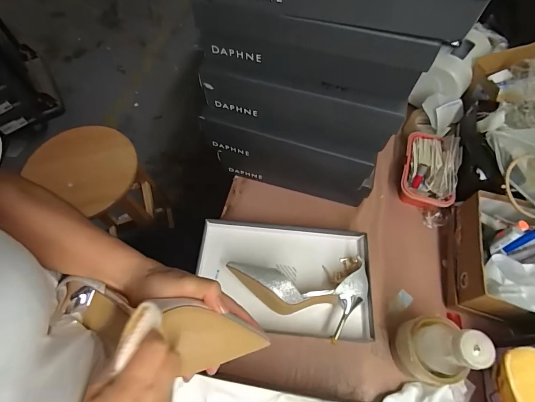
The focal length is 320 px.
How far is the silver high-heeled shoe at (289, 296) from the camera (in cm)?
54.1
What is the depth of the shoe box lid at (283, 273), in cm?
57.7
